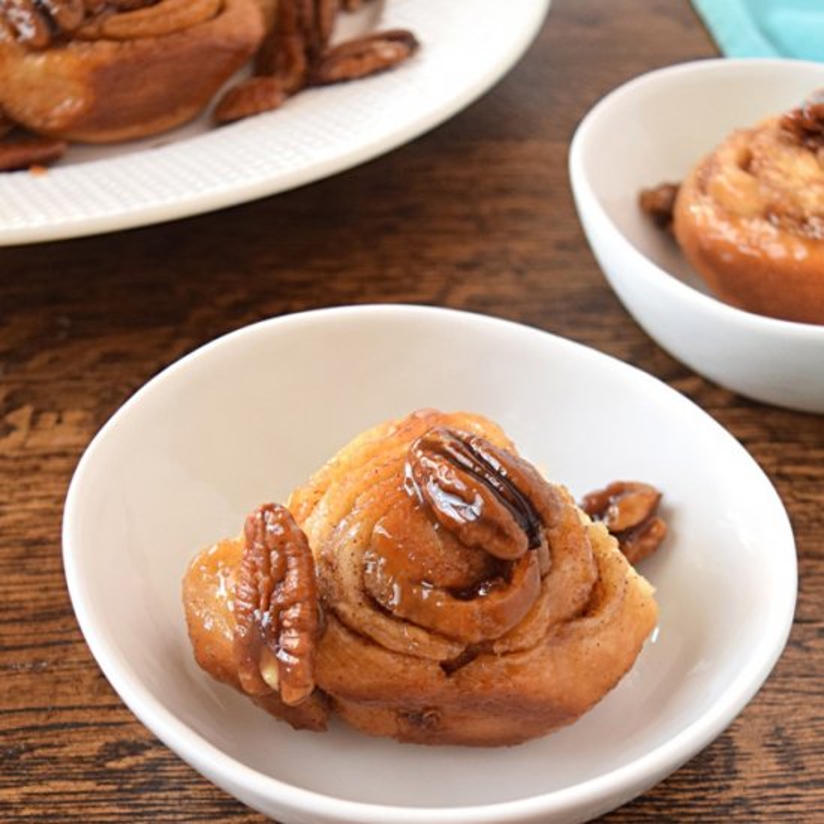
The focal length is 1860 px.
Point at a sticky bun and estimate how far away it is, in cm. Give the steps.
Pixel: (426, 591)
Edges: (183, 600), (646, 582)
Span in the image = √((646 − 183)² + (600 − 582)²) = 463 px
Physical span ≈ 7.6 cm
Depth = focal length × physical span / span in the image = 1860 × 7.6 / 463 = 30.5 cm
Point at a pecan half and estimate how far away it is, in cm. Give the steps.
Pixel: (276, 607)
Edges: (273, 504), (285, 703)
Span in the image = √((285 − 273)² + (703 − 504)²) = 199 px
Physical span ≈ 3.2 cm
Depth = focal length × physical span / span in the image = 1860 × 3.2 / 199 = 29.9 cm
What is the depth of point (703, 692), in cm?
31.4
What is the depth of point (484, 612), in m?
0.30
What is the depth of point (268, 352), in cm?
36.8
